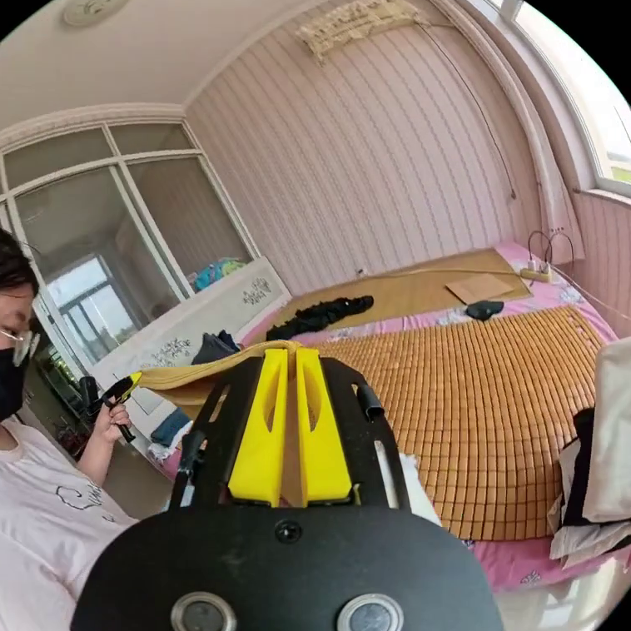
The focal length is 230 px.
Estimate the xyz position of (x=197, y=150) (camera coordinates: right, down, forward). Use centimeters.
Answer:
(-104.4, -161.3, 176.0)

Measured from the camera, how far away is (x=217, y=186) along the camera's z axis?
196.8cm

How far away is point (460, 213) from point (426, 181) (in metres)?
0.332

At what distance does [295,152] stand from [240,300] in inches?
51.71

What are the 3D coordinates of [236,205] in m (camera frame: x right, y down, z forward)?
(-0.738, -1.089, 2.077)

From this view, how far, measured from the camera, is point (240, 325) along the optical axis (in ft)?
6.136

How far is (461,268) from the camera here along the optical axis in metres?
1.418

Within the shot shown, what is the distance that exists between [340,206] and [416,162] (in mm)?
680

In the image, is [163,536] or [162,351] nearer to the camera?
[163,536]

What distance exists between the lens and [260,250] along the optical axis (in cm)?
227.8

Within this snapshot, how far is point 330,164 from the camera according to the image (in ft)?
5.351

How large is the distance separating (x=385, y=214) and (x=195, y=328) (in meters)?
1.660

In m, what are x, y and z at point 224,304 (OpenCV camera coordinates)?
(-0.732, -0.103, 1.800)

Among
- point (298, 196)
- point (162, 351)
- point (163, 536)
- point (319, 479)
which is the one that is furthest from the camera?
point (298, 196)

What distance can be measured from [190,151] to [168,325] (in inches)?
64.28

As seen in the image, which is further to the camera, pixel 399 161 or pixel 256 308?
pixel 256 308

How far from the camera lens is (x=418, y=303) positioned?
1.273 meters

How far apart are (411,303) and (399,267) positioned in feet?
2.289

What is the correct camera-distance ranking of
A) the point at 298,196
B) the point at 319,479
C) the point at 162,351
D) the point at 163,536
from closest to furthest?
the point at 163,536
the point at 319,479
the point at 162,351
the point at 298,196

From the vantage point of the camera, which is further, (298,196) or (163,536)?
(298,196)

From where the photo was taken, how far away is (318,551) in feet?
0.110

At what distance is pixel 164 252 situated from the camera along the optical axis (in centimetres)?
144.5

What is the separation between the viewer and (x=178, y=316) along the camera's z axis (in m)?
1.466
